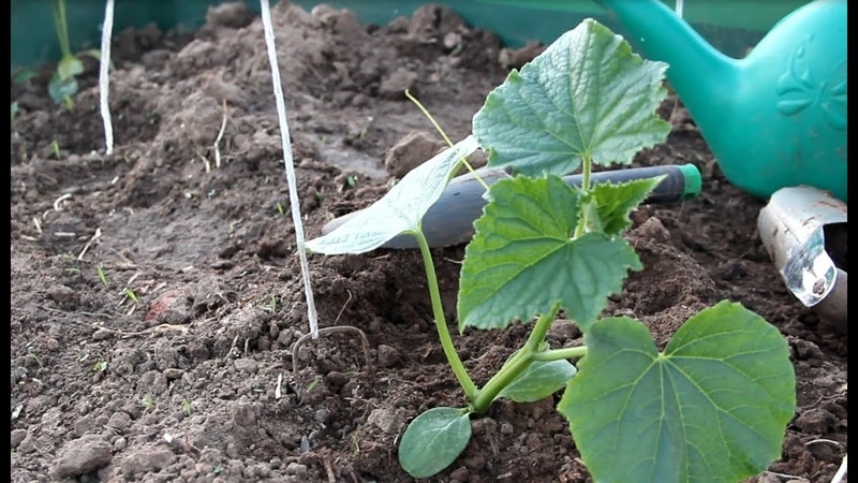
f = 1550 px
Query: What's the depth of the green plant stem seen at (442, 321) in this frame?
Result: About 88.6 cm.
Query: Is point (611, 360) nearer the camera than point (828, 104), or is it the reverse?
Result: Point (611, 360).
Query: What's the range from the camera to the garden trowel seen at (473, 200)?
Result: About 101.1 cm.
Query: In this picture, how far from the camera is the small cucumber leaf seen at (574, 106)?
Result: About 83.2 cm.
Query: Need depth of point (607, 391) from the camera.
Result: About 78.7 cm.
Query: Tell me how far into the scene point (600, 224) sits, measured from the camera.
Result: About 78.7 cm.
